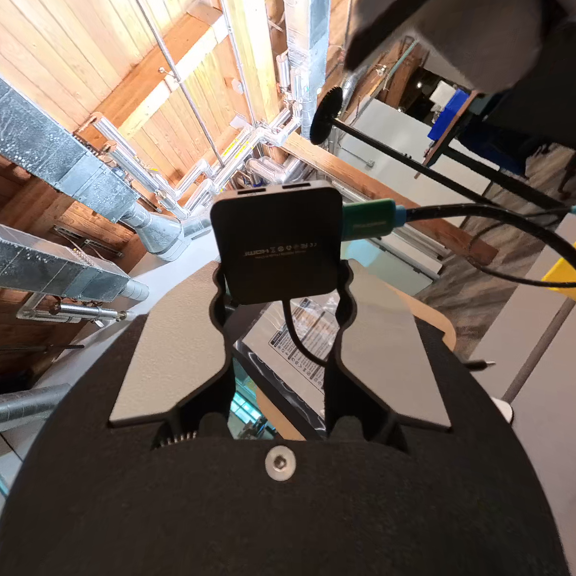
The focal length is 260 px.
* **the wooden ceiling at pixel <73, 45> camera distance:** 1712 mm.
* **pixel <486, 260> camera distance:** 2728 mm.
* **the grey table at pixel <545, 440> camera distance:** 347 mm.
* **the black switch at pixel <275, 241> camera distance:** 120 mm.
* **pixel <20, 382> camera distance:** 2961 mm.
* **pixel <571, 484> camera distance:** 294 mm.
